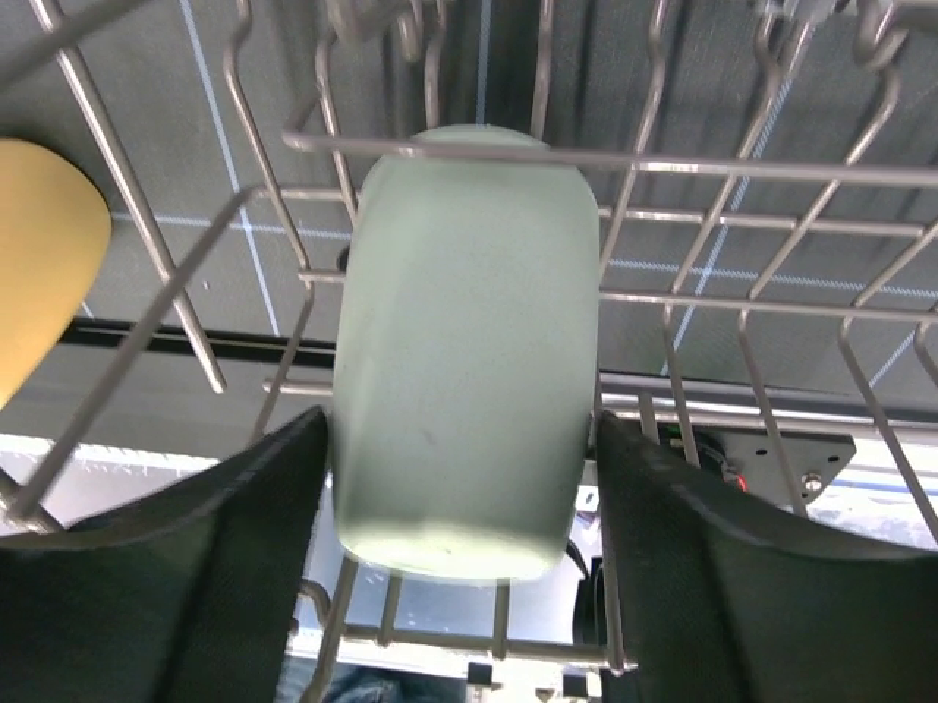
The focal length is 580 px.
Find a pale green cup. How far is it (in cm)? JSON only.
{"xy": [462, 352], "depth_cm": 12.6}
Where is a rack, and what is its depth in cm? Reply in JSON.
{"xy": [438, 142], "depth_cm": 14.0}
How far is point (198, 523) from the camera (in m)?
0.079
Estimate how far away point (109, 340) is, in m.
0.336
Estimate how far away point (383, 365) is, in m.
0.128
